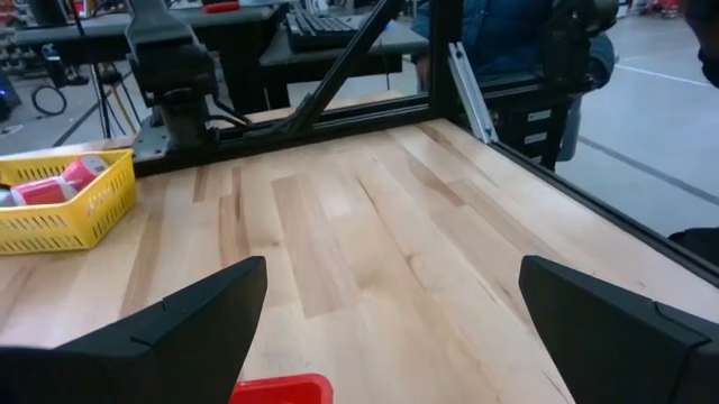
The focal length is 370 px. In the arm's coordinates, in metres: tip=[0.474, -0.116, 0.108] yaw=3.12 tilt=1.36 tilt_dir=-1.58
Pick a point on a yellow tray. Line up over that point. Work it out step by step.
Yellow tray: at (65, 226)
Where the gripper would land: below the image
Gap right in the image ≈ -0.282 m
Gap up in the image ≈ 0.176 m
Image right, in the arm's axes = (cos(yaw), sin(yaw)) = (cos(3.12), sin(3.12)) = (-1.000, 0.022)
Image up, in the arm's axes = (-sin(yaw), cos(yaw)) = (-0.022, -1.000)
Move = gap right * image right + gap up * image up = -0.282 * (-1.000, 0.022) + 0.176 * (-0.022, -1.000) = (0.278, -0.182) m
Goal = tip + move = (0.474, -0.116) + (0.278, -0.182) = (0.752, -0.298) m
Length of the move = sqrt(0.278^2 + (-0.182)^2) = 0.332 m
Lined up to begin with (within 0.02 m)? 0.332 >= 0.02, so no
